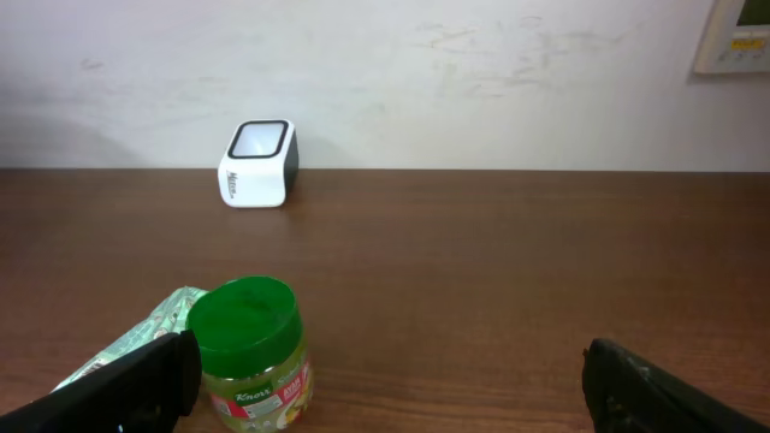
- the green jar at (244, 322) from gripper fingertips: 158 mm
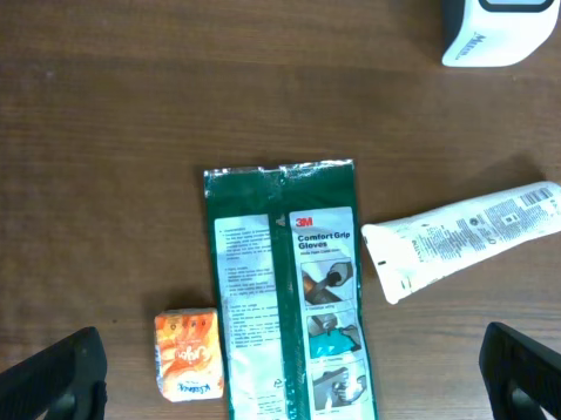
- the barcode at (538, 195) from gripper fingertips: 350 mm
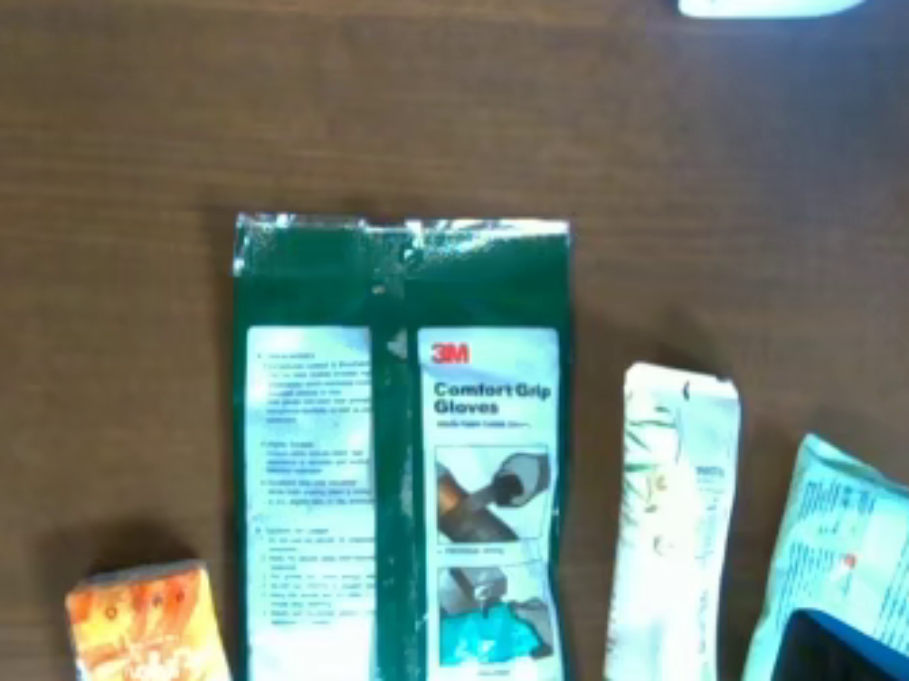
- the dark green packet at (400, 321) from gripper fingertips: 275 mm
